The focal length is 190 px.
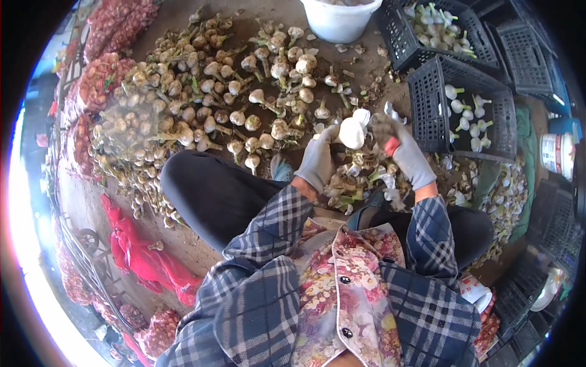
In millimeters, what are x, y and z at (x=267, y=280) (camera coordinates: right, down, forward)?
(-33, 93, 171)

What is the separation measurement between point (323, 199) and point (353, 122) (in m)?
0.394

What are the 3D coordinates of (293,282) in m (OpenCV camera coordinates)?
(-0.009, 0.125, 0.228)

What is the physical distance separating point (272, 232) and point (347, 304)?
0.177m

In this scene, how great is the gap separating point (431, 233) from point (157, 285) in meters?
1.740

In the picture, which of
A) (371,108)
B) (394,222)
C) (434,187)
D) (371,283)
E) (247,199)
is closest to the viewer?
(371,283)

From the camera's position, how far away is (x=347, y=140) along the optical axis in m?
0.330

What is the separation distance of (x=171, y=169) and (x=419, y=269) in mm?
506

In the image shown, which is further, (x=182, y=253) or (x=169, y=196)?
(x=182, y=253)

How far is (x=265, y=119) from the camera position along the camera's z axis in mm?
645

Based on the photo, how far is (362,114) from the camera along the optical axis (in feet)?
1.017

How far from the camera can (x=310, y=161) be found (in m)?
0.330

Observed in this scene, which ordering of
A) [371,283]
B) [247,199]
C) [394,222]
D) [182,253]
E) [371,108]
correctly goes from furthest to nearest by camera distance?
[182,253]
[371,108]
[394,222]
[247,199]
[371,283]

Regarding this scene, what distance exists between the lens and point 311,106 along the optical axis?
617 mm

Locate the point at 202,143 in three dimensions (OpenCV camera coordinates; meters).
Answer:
(-0.375, -0.166, 0.639)

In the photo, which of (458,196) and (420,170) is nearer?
(420,170)

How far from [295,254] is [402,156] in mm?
279

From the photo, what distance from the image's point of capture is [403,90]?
57.4 cm

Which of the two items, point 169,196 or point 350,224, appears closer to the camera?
point 169,196

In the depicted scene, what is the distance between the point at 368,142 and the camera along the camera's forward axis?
622 mm

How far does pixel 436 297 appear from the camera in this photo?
154mm

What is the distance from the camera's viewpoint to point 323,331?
0.514ft

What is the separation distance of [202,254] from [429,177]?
40.49 inches
